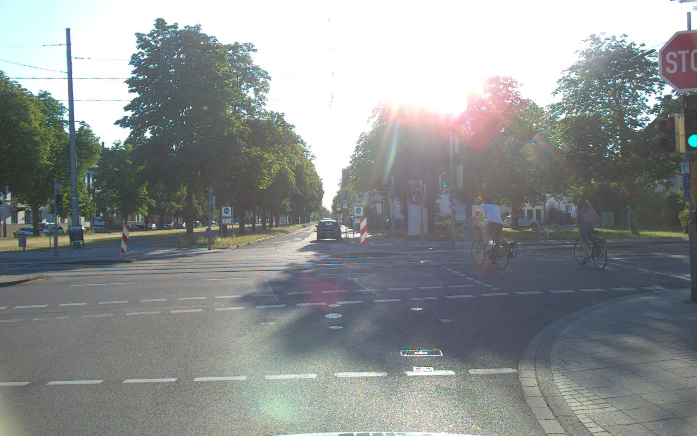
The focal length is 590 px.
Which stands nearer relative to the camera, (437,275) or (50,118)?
(437,275)

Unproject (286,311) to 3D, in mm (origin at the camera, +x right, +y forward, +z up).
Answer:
(-1121, 9669, -1517)

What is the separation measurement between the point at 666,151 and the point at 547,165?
605 centimetres

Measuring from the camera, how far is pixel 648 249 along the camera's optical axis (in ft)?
70.4

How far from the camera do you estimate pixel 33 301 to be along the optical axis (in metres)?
11.6

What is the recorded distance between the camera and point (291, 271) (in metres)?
15.7

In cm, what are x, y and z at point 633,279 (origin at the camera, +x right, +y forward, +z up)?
(607, 1273, -136)

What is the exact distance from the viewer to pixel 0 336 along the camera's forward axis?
26.6 feet

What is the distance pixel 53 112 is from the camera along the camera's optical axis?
217 feet

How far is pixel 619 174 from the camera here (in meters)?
34.8

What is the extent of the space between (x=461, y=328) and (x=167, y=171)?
2979 cm

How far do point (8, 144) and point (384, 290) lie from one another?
176 feet

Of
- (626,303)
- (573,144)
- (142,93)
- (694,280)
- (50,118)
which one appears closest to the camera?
(626,303)

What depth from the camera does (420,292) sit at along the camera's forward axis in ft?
37.9

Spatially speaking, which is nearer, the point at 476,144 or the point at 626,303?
the point at 626,303

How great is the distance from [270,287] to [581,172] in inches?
993

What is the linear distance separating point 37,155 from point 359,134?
3075 centimetres

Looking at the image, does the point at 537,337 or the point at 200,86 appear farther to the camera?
the point at 200,86

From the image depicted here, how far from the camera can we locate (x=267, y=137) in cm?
4753

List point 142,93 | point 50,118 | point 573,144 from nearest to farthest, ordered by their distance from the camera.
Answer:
point 573,144 → point 142,93 → point 50,118

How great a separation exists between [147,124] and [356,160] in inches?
902

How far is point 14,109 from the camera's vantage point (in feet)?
181

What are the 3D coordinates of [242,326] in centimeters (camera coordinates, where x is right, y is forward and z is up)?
(-164, 858, -156)
